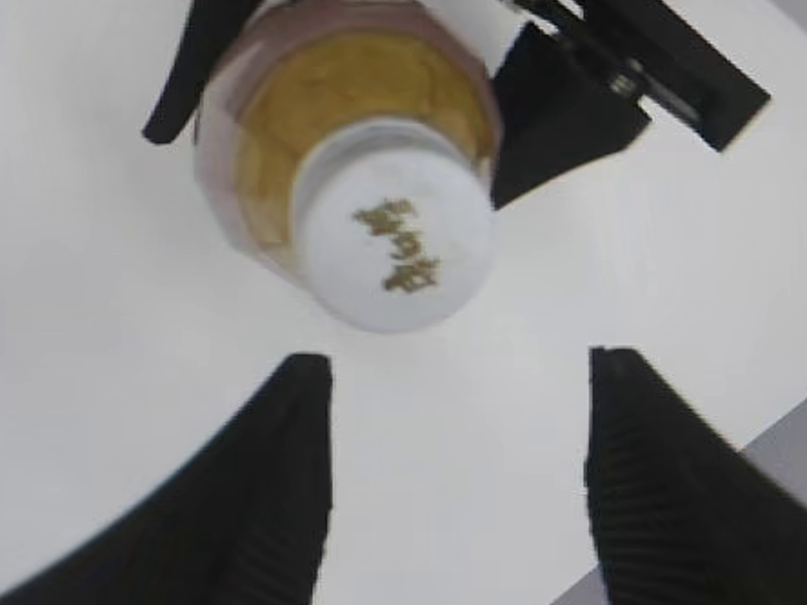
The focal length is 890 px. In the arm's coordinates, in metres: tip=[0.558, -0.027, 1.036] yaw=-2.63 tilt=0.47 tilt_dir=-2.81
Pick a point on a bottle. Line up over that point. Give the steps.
Bottle: pixel (282, 108)
Spot straight below the gripper: (366, 296)
Offset right in the image ~ 0.004 m
Offset up in the image ~ 0.015 m
Image right, in the arm's axes = (cos(yaw), sin(yaw)) = (cos(-2.63), sin(-2.63)) = (-0.872, -0.490)
Image up, in the arm's axes = (-sin(yaw), cos(yaw)) = (0.490, -0.872)
Move = offset right * image right + offset up * image up = 0.004 * (-0.872, -0.490) + 0.015 * (0.490, -0.872) = (0.004, -0.015) m
New position = tip + move = (0.558, -0.027) + (0.004, -0.015) = (0.562, -0.042) m
Length of the move = sqrt(0.004**2 + (-0.015)**2) = 0.016 m
Lined up already (within 0.02 m)? 0.016 < 0.02, so yes
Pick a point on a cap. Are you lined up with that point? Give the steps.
Cap: pixel (393, 242)
Spot straight below the gripper: (366, 296)
Offset right in the image ~ 0.005 m
Offset up in the image ~ 0.010 m
Image right, in the arm's axes = (cos(yaw), sin(yaw)) = (cos(-2.63), sin(-2.63)) = (-0.872, -0.490)
Image up, in the arm's axes = (-sin(yaw), cos(yaw)) = (0.490, -0.872)
Move = offset right * image right + offset up * image up = 0.005 * (-0.872, -0.490) + 0.010 * (0.490, -0.872) = (0.001, -0.011) m
New position = tip + move = (0.558, -0.027) + (0.001, -0.011) = (0.559, -0.038) m
Length of the move = sqrt(0.001**2 + (-0.011)**2) = 0.011 m
Lined up (within 0.02 m)? 0.011 < 0.02, so yes
